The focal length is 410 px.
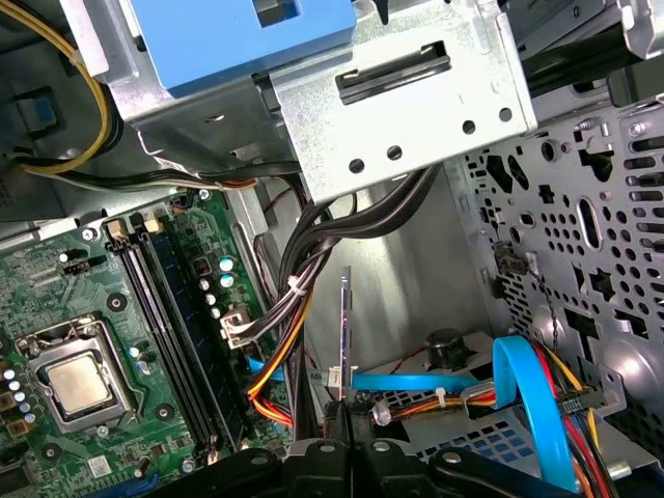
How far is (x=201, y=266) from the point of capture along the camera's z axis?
249 millimetres

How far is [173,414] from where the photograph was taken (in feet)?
0.837

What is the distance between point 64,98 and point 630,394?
0.329m

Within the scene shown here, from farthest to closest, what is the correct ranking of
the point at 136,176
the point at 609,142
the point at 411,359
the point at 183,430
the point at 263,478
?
the point at 411,359 > the point at 183,430 > the point at 136,176 > the point at 609,142 > the point at 263,478

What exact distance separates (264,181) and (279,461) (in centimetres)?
18.9

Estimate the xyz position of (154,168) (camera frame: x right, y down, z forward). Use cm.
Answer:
(-10.5, -5.1, 24.3)

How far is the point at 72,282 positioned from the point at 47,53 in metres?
0.134

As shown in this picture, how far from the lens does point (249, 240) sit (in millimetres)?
253

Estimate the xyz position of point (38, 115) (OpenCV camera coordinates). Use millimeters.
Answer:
(-173, -82, 240)

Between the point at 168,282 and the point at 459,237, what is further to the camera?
the point at 459,237

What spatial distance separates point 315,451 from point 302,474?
0.012m

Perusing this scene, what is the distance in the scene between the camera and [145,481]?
0.855ft

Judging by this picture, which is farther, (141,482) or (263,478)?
(141,482)

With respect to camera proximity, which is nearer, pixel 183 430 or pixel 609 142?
pixel 609 142

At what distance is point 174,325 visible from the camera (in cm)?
24.6

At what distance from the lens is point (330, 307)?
28.2 cm

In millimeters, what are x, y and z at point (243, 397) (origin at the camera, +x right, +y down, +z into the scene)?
(-55, 91, 260)

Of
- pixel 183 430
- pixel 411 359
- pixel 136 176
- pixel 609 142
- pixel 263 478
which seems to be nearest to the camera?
pixel 263 478

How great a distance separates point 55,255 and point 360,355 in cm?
20.4

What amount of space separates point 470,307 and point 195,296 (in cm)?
18.2

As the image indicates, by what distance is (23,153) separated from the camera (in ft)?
0.760

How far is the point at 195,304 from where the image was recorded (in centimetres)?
25.1

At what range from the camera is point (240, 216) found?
250 millimetres
